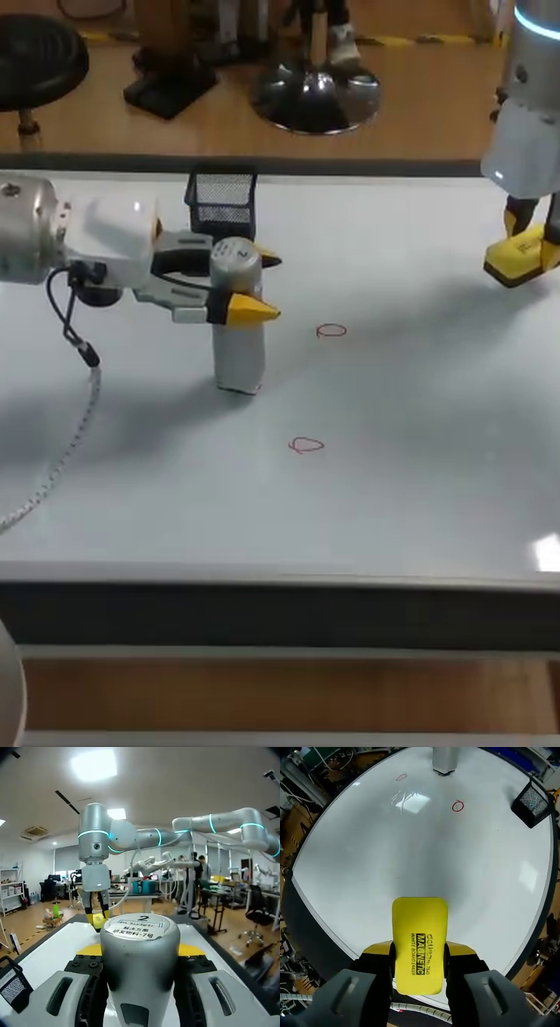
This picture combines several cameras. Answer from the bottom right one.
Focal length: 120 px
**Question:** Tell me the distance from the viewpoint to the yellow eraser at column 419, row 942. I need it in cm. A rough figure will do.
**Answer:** 9 cm, roughly.

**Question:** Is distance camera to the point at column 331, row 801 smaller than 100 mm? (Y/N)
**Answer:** N

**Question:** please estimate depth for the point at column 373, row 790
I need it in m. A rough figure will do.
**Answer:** The point at column 373, row 790 sits about 0.21 m away.

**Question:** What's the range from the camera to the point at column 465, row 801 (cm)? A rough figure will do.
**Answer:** About 19 cm from the camera.

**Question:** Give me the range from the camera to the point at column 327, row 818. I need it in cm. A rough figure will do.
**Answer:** Around 21 cm.

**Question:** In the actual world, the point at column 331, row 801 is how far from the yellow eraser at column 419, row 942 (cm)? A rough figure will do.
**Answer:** 41 cm

